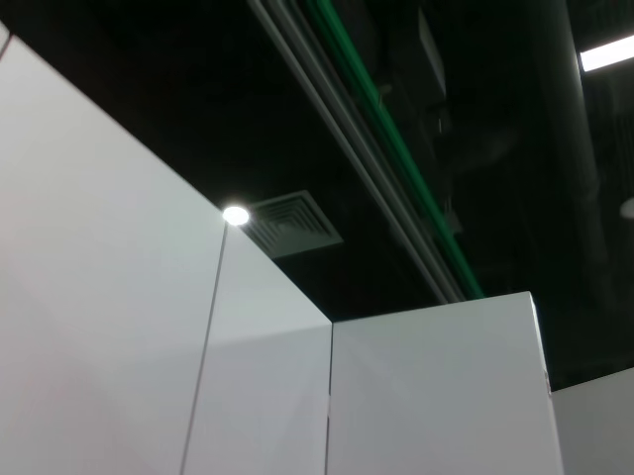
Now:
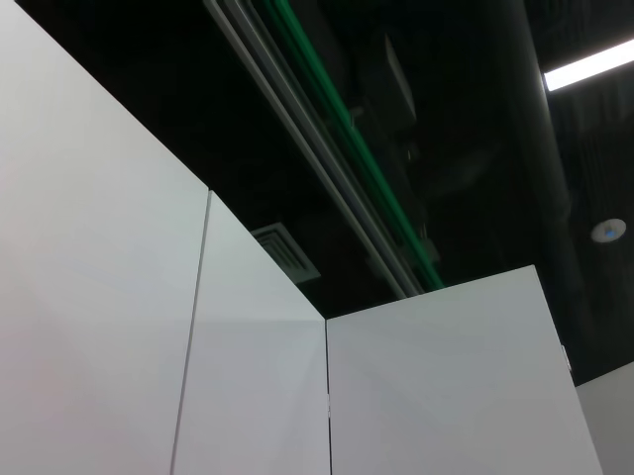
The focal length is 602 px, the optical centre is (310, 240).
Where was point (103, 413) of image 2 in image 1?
[124, 447]
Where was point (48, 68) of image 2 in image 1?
[83, 131]
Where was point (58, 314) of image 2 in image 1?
[89, 365]
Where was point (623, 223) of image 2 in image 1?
out of view
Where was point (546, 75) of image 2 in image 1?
[582, 55]
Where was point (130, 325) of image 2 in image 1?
[149, 363]
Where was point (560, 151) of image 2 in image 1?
[592, 130]
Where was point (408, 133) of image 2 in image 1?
[438, 107]
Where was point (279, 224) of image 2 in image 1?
[305, 191]
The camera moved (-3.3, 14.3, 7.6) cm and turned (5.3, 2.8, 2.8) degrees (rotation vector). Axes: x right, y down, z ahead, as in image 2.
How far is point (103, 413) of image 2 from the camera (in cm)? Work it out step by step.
In image 1: (124, 447)
Lens distortion: small
Corrected for the turn = (124, 447) rotated by (-5.3, -2.8, -2.8) degrees = (96, 526)
Parallax in y = 526 - 413 = 113 px
Pixels from centre = 526 - 240 = 286 px
Depth = (focal length × move down - pixels from centre × move ahead) / parallax = (602 × 14.3 - 286 × 7.6) / 113 = (8608.6 - 2173.6) / 113 = 6435 / 113 = 56.9 cm
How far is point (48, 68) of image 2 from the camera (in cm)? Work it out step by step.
In image 1: (83, 131)
Lens distortion: small
Corrected for the turn = (83, 131) rotated by (-5.3, -2.8, -2.8) degrees = (48, 198)
Parallax in y = 198 - 68 = 130 px
Pixels from centre = 198 - 240 = -42 px
Depth = (focal length × move down - pixels from centre × move ahead) / parallax = (602 × 14.3 - (-42) × 7.6) / 130 = (8608.6 - (-319.2)) / 130 = 8927.8 / 130 = 68.7 cm
